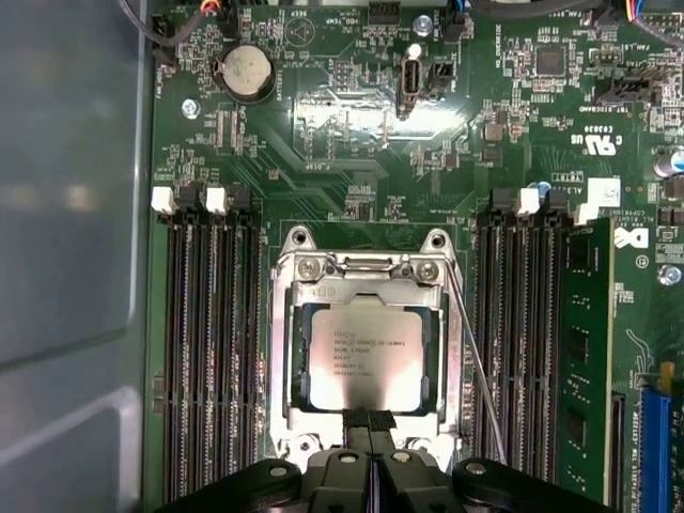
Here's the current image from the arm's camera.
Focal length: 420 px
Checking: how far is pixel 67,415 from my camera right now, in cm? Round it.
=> Pixel 67,415 sits about 13 centimetres away.
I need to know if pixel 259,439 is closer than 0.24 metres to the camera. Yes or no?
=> Yes.
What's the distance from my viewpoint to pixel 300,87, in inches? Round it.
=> Approximately 7 inches.
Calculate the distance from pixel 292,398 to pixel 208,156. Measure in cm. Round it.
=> About 10 centimetres.
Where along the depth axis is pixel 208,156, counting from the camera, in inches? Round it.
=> Looks like 7 inches.
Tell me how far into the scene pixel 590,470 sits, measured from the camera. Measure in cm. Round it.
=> Maybe 14 centimetres.
